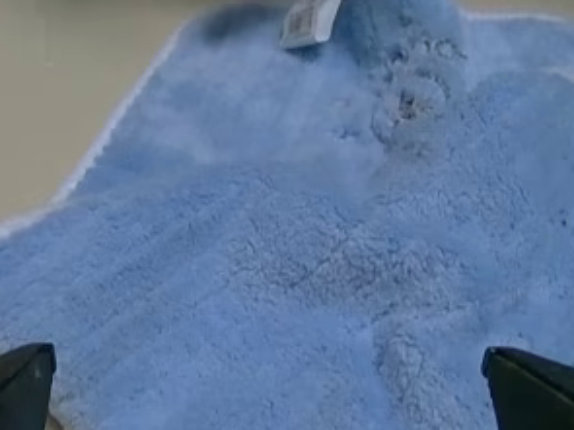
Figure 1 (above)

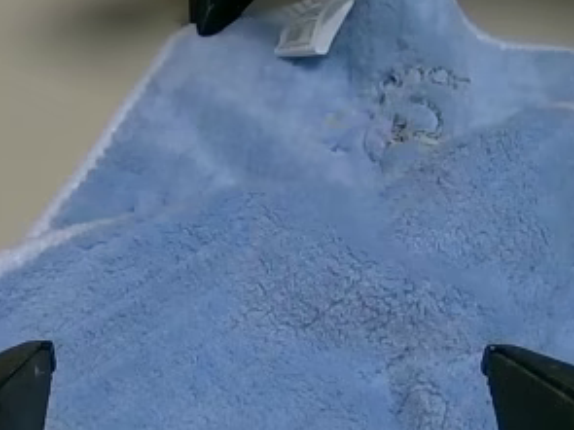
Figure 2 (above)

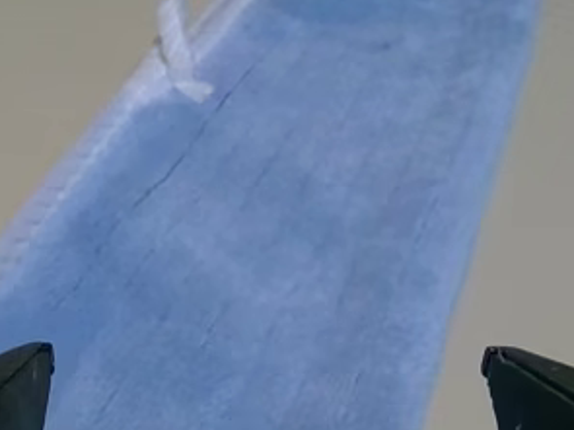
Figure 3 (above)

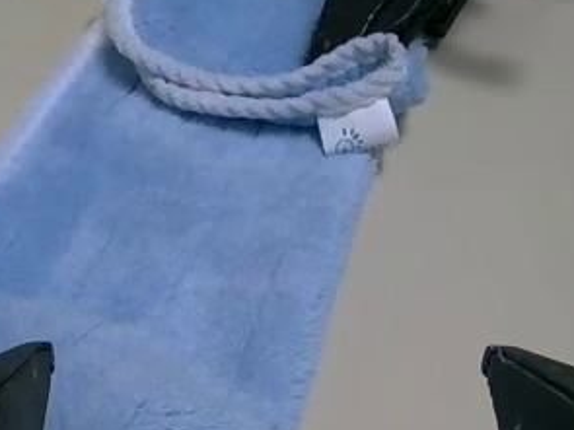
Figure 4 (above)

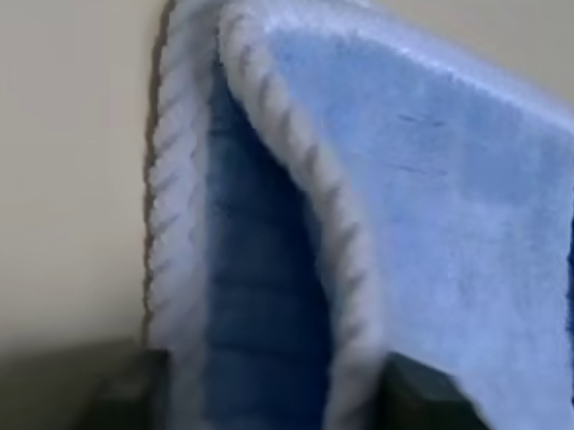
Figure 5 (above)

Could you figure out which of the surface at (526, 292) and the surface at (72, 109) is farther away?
surface at (526, 292)
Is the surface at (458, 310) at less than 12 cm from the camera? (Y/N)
N
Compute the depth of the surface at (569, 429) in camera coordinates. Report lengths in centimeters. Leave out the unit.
25.4
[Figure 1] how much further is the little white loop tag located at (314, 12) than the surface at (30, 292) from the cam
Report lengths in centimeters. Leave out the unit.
6.4
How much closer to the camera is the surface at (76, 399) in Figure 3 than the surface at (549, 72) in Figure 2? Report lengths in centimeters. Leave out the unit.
13.0
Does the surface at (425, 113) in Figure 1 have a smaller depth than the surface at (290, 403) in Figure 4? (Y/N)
N
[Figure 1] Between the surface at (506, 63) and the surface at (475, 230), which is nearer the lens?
surface at (475, 230)
